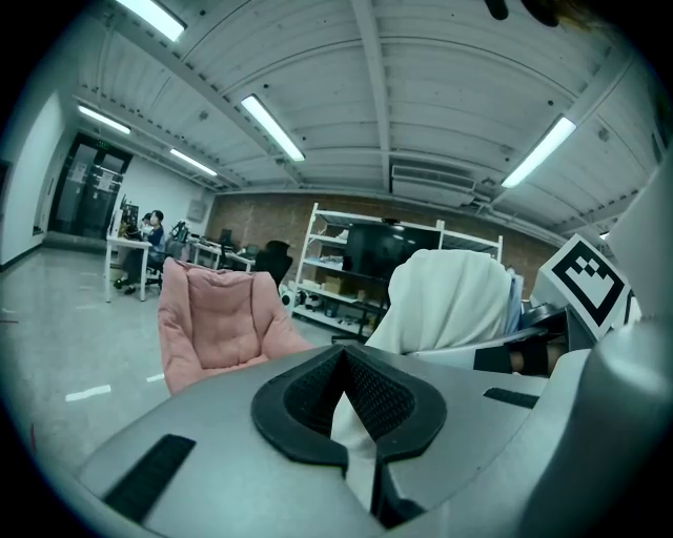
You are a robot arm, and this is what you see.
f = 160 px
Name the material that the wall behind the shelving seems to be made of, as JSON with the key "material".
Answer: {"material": "brick"}
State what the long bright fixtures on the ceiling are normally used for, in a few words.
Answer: Lighting the room
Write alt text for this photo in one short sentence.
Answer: A fisheye view from a gripper in an office, with a pink padded chair, white shelving and a person at a desk in the background.
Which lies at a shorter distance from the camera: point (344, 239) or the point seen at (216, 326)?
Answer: Of point (344, 239) and the point seen at (216, 326), the one in front from the camera's view is the point seen at (216, 326).
